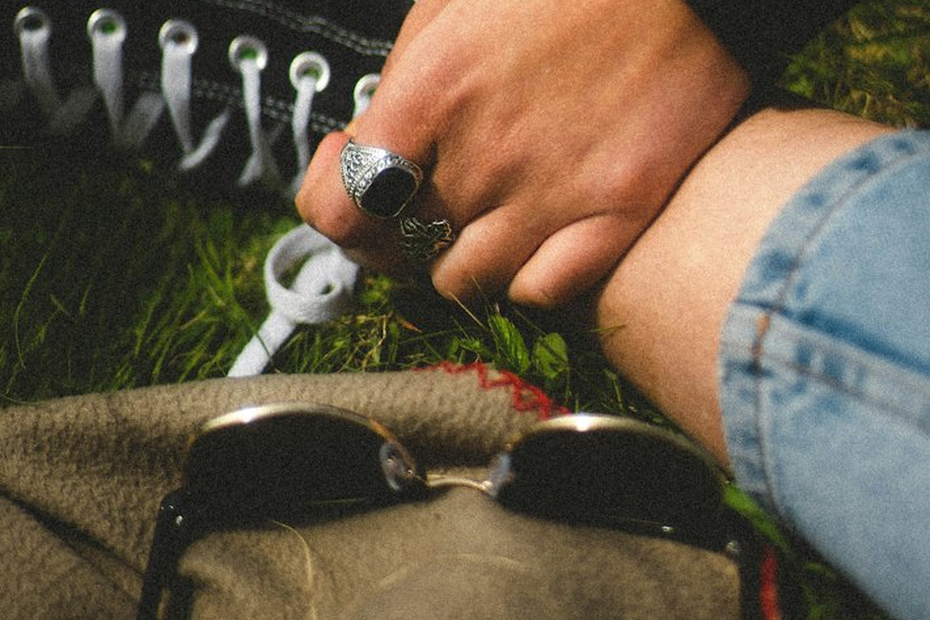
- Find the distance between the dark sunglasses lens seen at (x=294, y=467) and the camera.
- 11.5 in
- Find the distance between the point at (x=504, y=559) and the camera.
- 10.6 in
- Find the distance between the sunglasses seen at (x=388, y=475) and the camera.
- 11.6 in
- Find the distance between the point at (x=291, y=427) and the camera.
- 11.3 in
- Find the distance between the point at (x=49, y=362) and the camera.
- 14.9 in
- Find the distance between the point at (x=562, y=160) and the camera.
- 11.0 in
